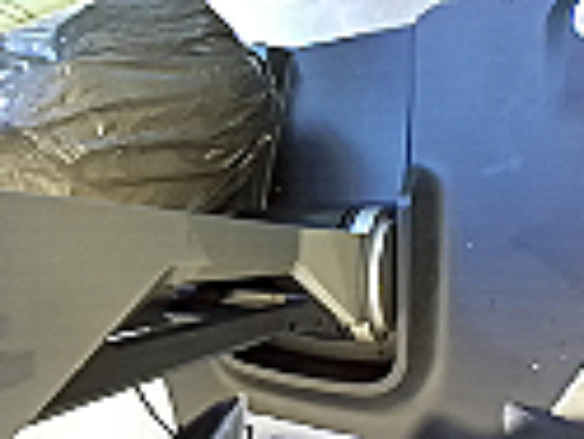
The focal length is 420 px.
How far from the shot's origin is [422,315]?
1.217 feet

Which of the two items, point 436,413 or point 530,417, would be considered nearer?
point 530,417

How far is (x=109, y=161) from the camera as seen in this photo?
33.9cm

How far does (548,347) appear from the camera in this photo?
0.34 m

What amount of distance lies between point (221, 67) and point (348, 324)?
24.7 centimetres

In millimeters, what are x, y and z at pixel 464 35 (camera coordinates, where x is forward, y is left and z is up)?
(412, -172, 184)

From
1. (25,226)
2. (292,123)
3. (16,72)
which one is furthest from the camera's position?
(292,123)

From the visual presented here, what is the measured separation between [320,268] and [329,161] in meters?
0.20

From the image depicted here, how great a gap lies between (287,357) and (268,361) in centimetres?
2.1

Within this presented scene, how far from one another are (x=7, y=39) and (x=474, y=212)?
0.42 m

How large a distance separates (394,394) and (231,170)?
0.25 meters

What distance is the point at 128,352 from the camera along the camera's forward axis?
7.12 inches

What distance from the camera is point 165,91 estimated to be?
0.35m

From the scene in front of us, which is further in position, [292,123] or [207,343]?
[292,123]

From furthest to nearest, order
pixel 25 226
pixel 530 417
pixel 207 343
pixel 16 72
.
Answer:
pixel 16 72, pixel 207 343, pixel 25 226, pixel 530 417

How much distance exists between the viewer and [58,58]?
1.105 ft

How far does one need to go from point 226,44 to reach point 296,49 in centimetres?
19.6

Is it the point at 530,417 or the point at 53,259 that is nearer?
the point at 530,417

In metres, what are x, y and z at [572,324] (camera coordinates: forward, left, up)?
(0.332, -0.229, -0.086)

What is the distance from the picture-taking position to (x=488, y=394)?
34.8 cm

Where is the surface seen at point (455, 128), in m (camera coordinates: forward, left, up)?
(0.399, -0.158, 0.088)

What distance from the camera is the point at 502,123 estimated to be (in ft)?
1.25

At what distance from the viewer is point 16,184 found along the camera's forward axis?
323 millimetres
